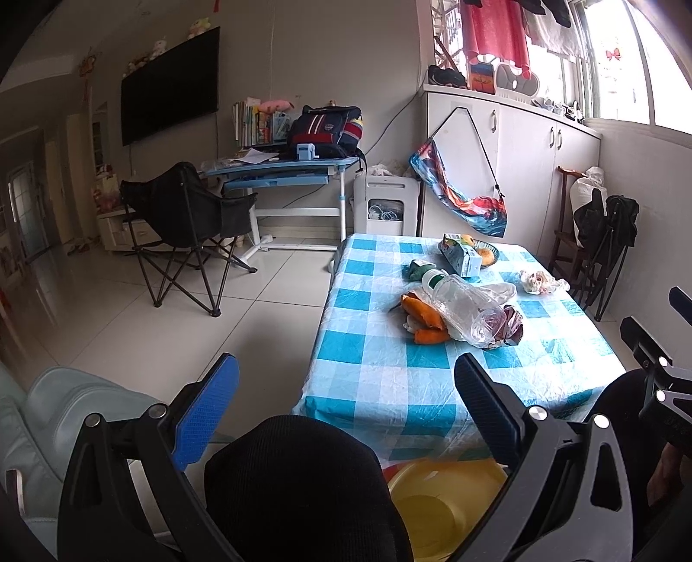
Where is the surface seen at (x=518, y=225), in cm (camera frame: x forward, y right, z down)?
(129.8, 102.2, -32.8)

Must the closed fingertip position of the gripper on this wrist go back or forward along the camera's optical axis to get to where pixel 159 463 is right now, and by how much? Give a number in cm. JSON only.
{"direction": "back", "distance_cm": 8.8}

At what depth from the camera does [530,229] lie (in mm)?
1292

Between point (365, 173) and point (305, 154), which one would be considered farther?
point (365, 173)

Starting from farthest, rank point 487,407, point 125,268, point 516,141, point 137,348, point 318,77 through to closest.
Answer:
point 125,268
point 318,77
point 516,141
point 137,348
point 487,407

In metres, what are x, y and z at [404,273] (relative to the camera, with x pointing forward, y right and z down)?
(0.508, 0.117, -0.015)

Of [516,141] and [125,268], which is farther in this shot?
[125,268]

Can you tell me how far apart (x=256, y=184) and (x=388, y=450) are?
4.165 ft

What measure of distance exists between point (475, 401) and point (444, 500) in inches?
21.64

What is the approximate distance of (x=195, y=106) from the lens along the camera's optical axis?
138.1 centimetres

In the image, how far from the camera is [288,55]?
3.916 ft

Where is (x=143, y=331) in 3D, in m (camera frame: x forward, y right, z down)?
(0.967, -0.934, 0.237)

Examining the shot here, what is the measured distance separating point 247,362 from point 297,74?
5.305ft

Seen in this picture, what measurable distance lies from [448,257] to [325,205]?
4.035 ft

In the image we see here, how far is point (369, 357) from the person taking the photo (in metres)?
0.320

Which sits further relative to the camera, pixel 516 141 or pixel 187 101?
pixel 187 101

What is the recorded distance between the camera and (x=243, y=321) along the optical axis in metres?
1.063

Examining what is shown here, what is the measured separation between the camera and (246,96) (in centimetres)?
137.0

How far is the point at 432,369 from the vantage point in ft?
0.976

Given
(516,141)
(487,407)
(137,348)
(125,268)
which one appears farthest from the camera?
(125,268)

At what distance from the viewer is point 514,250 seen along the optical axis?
0.600 m

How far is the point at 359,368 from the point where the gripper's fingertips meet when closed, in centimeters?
18.8

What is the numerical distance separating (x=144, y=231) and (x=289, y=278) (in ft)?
4.387

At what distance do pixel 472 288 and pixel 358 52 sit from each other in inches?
62.94

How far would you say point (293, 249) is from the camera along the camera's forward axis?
5.483 feet

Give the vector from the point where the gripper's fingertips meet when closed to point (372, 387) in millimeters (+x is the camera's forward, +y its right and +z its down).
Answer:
(148, 31, 83)

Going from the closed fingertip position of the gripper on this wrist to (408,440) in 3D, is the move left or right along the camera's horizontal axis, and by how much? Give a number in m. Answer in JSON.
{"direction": "right", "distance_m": 0.076}
